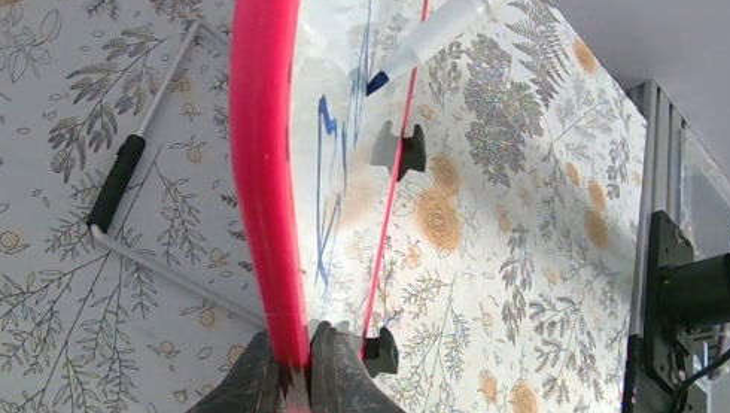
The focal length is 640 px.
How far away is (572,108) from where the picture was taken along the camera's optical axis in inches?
26.16

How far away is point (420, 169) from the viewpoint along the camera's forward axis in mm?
429

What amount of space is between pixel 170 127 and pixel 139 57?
41 mm

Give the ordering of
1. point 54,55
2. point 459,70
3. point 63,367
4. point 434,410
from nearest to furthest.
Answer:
1. point 63,367
2. point 54,55
3. point 434,410
4. point 459,70

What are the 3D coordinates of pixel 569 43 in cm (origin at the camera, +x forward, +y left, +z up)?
(71.0, -21.4, 16.9)

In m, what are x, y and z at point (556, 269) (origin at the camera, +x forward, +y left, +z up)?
(0.537, -0.156, -0.052)

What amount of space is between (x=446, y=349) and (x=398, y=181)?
0.384 feet

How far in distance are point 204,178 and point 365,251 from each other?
10.9 cm

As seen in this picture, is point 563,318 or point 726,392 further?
point 726,392

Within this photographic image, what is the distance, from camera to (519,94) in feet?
1.97

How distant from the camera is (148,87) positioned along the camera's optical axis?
1.094 feet

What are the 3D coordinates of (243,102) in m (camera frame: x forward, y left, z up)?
(0.070, 0.013, 0.011)

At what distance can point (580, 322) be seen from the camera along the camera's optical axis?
1.754 feet

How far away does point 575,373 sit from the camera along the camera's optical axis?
1.656 feet

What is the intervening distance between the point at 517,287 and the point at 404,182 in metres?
0.13

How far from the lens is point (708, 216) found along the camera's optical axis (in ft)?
2.64

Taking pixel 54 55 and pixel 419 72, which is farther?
pixel 419 72

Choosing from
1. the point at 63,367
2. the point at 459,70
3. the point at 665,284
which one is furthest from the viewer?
the point at 665,284

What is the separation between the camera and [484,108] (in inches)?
21.73

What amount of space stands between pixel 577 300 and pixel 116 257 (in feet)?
1.28

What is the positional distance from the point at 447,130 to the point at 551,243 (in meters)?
0.14

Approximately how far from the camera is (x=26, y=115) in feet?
0.93

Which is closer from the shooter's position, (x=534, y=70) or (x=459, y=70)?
(x=459, y=70)
